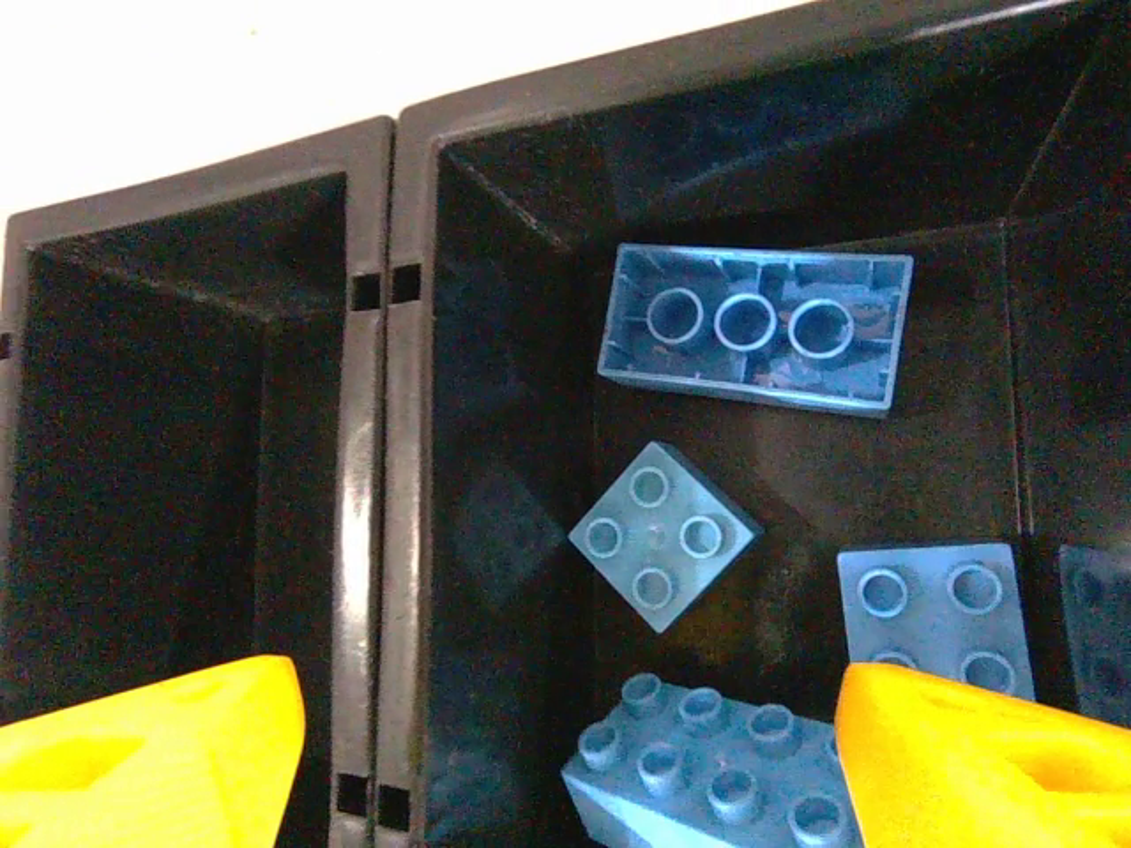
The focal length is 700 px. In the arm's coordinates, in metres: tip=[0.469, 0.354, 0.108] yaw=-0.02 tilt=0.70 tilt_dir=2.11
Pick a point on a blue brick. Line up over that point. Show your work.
Blue brick: at (937, 610)
Where the gripper would land: (713, 623)
Gap right in the picture ≈ 0.049 m
Gap up in the picture ≈ 0.007 m
Picture right, in the arm's axes = (cos(yaw), sin(yaw)) = (cos(-0.02), sin(-0.02)) = (1.000, -0.020)
Picture up, in the arm's axes = (-sin(yaw), cos(yaw)) = (0.020, 1.000)
Move = gap right * picture right + gap up * picture up = 0.049 * (1.000, -0.020) + 0.007 * (0.020, 1.000) = (0.049, 0.006) m
Goal = tip + move = (0.469, 0.354) + (0.049, 0.006) = (0.518, 0.360) m
Length of the move = sqrt(0.049^2 + 0.006^2) = 0.049 m
Lined up to begin with (within 0.02 m)? 0.049 >= 0.02, so no
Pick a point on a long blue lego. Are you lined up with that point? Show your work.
Long blue lego: at (684, 767)
Where the gripper would land: (713, 623)
Gap right in the picture ≈ 0.000 m
Gap up in the picture ≈ -0.025 m
Picture right, in the arm's axes = (cos(yaw), sin(yaw)) = (cos(-0.02), sin(-0.02)) = (1.000, -0.020)
Picture up, in the arm's axes = (-sin(yaw), cos(yaw)) = (0.020, 1.000)
Move = gap right * picture right + gap up * picture up = 0.000 * (1.000, -0.020) + (-0.025) * (0.020, 1.000) = (-0.001, -0.025) m
Goal = tip + move = (0.469, 0.354) + (-0.001, -0.025) = (0.468, 0.329) m
Length of the move = sqrt((-0.001)^2 + (-0.025)^2) = 0.025 m
Lined up (within 0.02 m)? 0.025 >= 0.02, so no
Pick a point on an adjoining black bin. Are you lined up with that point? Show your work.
Adjoining black bin: at (948, 133)
Where the gripper would land: (713, 623)
Gap right in the picture ≈ 0.054 m
Gap up in the picture ≈ 0.090 m
Picture right, in the arm's axes = (cos(yaw), sin(yaw)) = (cos(-0.02), sin(-0.02)) = (1.000, -0.020)
Picture up, in the arm's axes = (-sin(yaw), cos(yaw)) = (0.020, 1.000)
Move = gap right * picture right + gap up * picture up = 0.054 * (1.000, -0.020) + 0.090 * (0.020, 1.000) = (0.056, 0.089) m
Goal = tip + move = (0.469, 0.354) + (0.056, 0.089) = (0.525, 0.443) m
Length of the move = sqrt(0.056^2 + 0.089^2) = 0.105 m
Lined up (within 0.02 m)? 0.105 >= 0.02, so no
